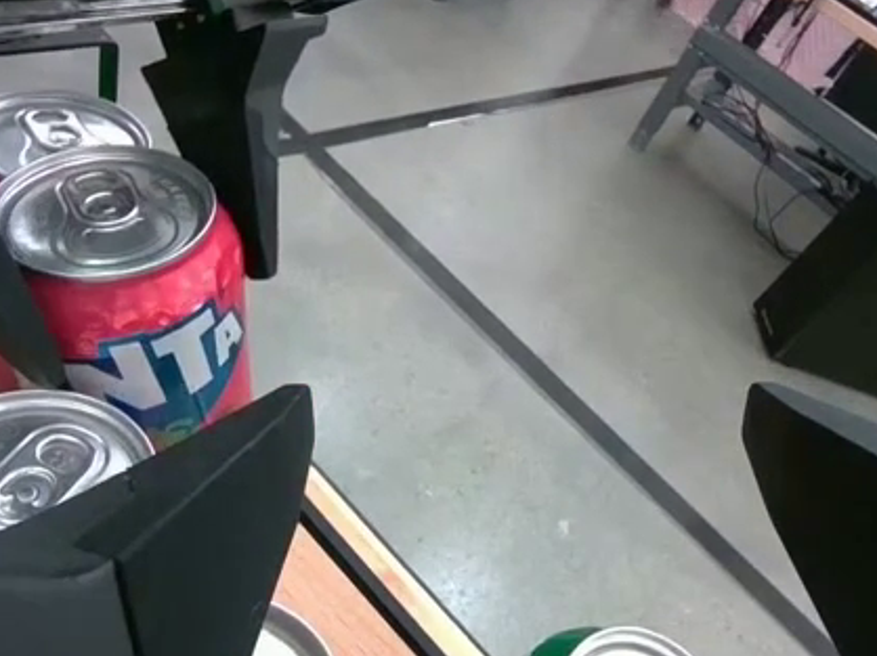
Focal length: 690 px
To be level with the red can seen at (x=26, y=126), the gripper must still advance 13.0cm.
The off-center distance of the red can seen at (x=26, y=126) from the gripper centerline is 15.8cm left.
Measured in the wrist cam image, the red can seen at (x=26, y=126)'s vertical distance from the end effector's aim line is 3.2cm up.
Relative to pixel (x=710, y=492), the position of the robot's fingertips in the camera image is higher.
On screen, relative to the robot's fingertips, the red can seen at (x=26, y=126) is higher.
